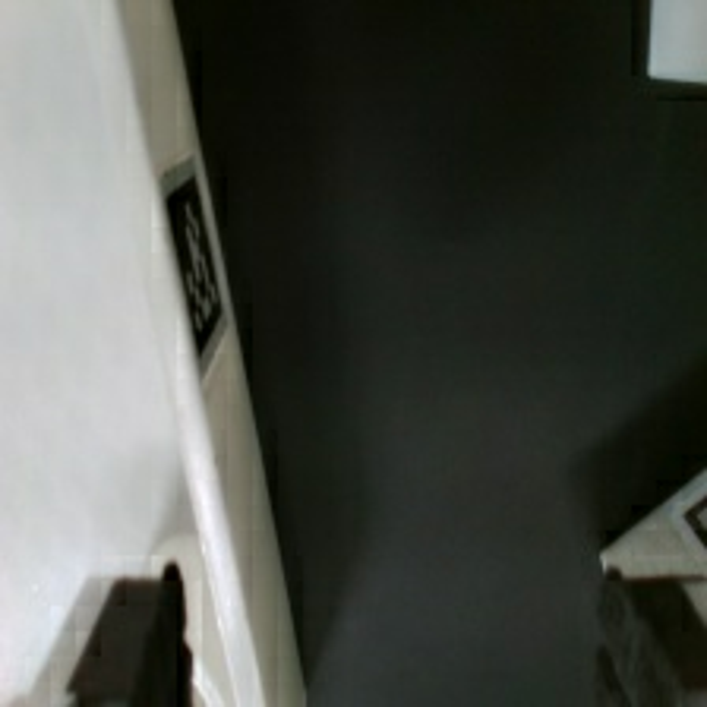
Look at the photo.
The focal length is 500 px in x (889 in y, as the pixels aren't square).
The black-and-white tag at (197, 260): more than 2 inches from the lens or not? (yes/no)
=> Yes.
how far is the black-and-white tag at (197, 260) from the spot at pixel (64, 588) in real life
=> 3.0 inches.
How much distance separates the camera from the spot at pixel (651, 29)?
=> 4.7 inches.
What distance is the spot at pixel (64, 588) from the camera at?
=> 5.7 inches.
